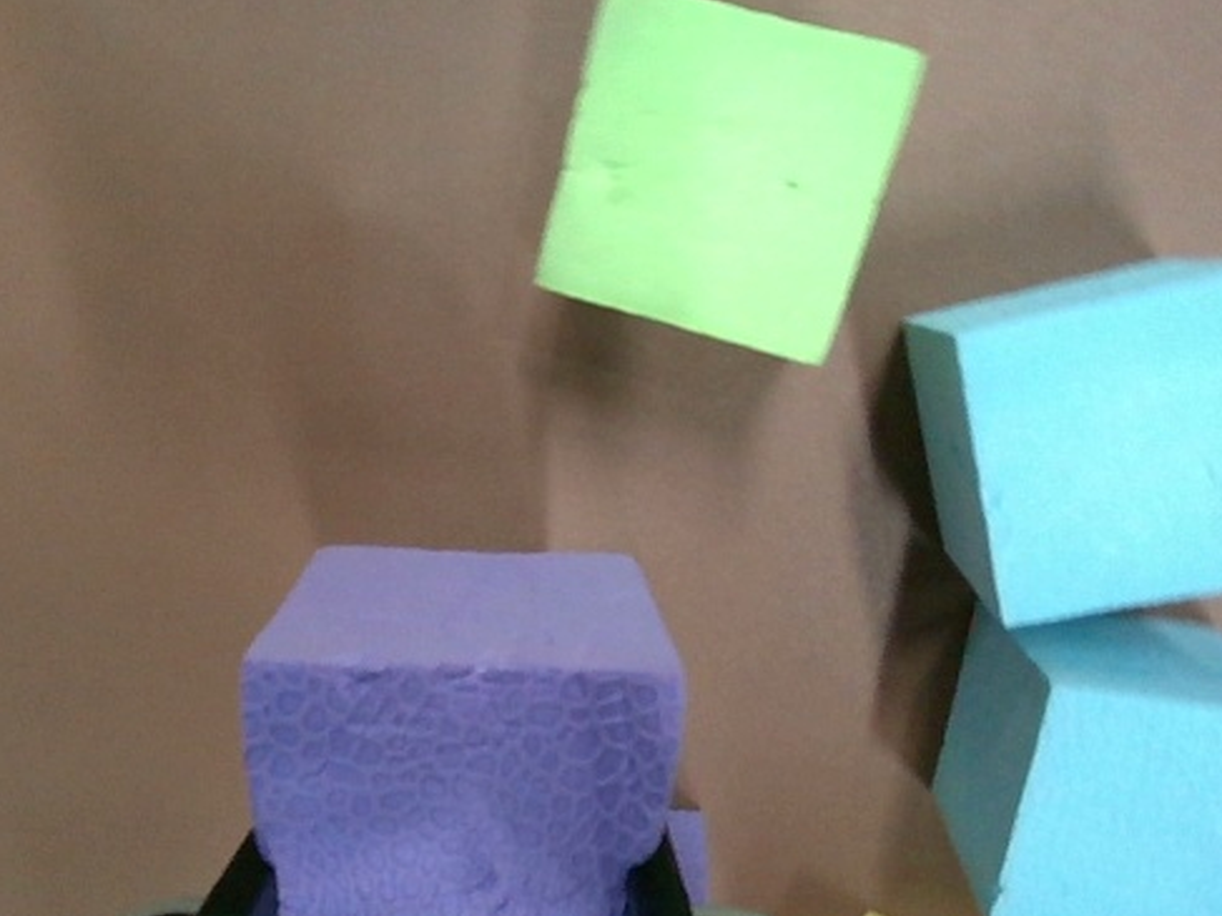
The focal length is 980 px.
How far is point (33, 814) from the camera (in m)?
0.33
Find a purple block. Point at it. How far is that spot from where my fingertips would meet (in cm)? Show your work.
Where the fingertips would meet: pixel (463, 890), depth ≈ 16.4 cm
Purple block: pixel (462, 718), depth ≈ 12.6 cm
Forward = object depth − fingertip depth = 12.6 − 16.4 = -3.8 cm
Right of the fingertips ≈ 0.2 cm
Down from the fingertips ≈ -3.7 cm
Distance = √(forward² + right² + down²) = √((-3.8)² + 0.2² + (-3.7)²) = 5.3 cm
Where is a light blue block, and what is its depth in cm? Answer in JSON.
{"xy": [1127, 776], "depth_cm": 19.8}
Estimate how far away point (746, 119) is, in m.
0.18
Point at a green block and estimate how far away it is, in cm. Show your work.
Location: (736, 134)
Edges: (688, 330), (766, 16)
Apparent size = √((766 − 688)² + (330 − 16)²) = 324 px
Real size ≈ 5.9 cm
Depth = focal length × real size ÷ apparent size = 980 × 5.9 ÷ 324 = 17.8 cm
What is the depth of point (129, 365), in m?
0.28
